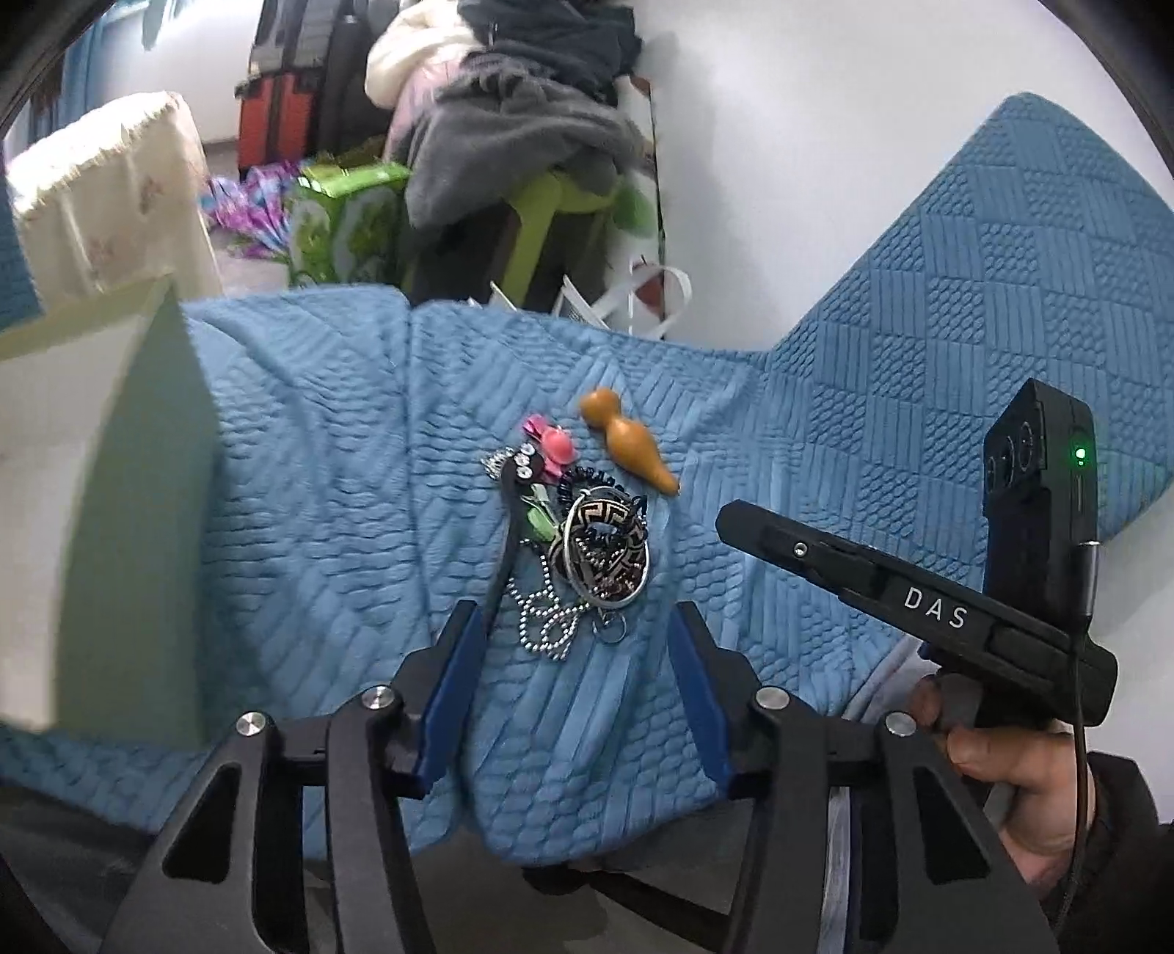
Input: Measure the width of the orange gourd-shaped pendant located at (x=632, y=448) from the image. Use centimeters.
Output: 3.0 cm
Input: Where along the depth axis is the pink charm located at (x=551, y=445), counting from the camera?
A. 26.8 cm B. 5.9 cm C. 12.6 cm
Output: A.
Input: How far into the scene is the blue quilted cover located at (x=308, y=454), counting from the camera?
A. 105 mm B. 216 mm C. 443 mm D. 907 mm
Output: B.
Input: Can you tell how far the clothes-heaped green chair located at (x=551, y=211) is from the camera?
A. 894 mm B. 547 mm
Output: B.
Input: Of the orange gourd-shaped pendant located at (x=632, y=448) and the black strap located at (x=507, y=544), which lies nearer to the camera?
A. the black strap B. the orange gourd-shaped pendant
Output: A.
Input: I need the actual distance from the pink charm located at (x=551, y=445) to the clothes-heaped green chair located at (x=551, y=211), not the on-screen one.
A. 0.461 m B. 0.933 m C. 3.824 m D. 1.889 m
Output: A.
